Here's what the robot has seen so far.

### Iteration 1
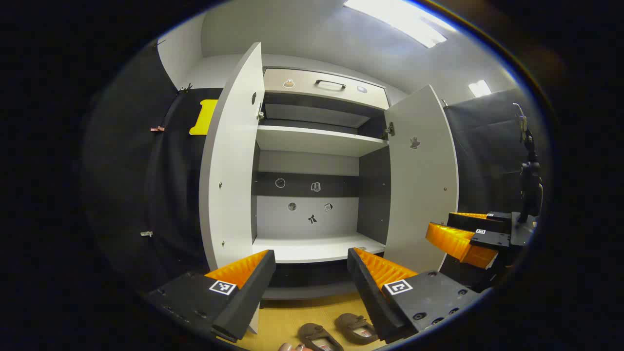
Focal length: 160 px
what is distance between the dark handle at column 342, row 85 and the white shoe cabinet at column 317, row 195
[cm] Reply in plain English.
Roughly 54.7 cm.

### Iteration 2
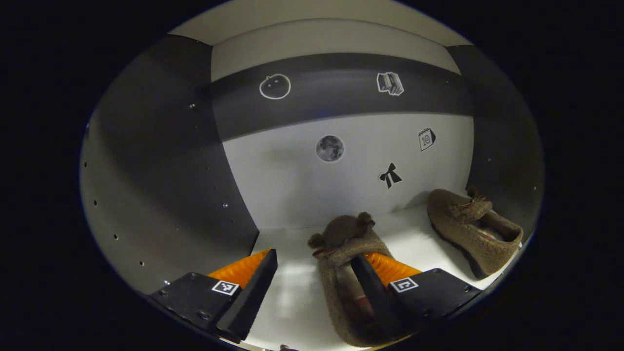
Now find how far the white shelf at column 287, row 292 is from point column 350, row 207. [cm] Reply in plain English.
Approximately 17.7 cm.
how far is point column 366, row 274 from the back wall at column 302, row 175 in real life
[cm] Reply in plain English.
That's roughly 16.7 cm.
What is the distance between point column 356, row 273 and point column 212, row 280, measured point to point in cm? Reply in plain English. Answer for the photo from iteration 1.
They're about 11.4 cm apart.

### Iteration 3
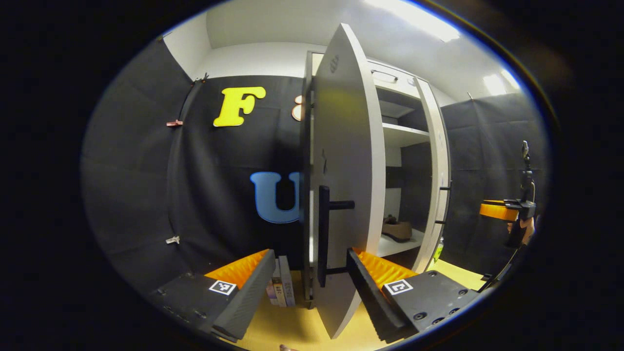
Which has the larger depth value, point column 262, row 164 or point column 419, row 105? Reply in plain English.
Point column 262, row 164 is the more distant one.
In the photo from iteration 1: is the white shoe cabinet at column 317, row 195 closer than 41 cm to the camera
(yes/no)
No.
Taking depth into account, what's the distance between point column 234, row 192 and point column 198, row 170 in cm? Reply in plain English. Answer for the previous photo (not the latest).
That's roughly 8.6 cm.
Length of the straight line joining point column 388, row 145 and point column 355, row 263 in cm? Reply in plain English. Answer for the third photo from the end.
Best guess: 54.3 cm.
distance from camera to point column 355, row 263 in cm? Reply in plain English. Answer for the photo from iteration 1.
That's 11.7 cm.
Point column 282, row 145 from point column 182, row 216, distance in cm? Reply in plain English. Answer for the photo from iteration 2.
My estimate is 15.9 cm.
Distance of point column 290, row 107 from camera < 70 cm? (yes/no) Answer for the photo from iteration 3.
No.
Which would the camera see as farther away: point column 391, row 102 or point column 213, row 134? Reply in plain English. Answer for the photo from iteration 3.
Looks like point column 213, row 134.
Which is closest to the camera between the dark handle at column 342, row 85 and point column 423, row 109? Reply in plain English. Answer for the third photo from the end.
Closer: point column 423, row 109
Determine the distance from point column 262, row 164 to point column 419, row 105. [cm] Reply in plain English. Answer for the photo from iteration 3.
Just about 87.3 cm.
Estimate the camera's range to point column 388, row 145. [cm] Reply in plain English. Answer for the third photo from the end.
I'd estimate 53.7 cm.
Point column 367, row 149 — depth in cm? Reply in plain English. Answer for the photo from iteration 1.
It's 62.8 cm away.
